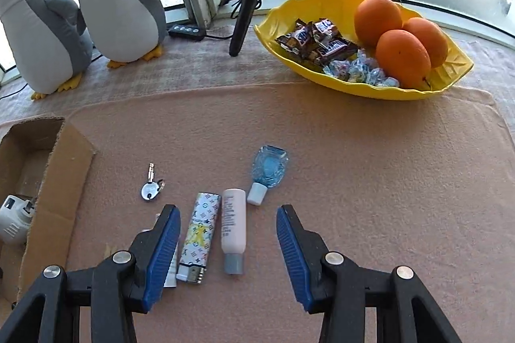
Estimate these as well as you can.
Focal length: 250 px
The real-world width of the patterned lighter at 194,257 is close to 2 centimeters.
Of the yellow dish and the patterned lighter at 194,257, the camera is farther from the yellow dish.
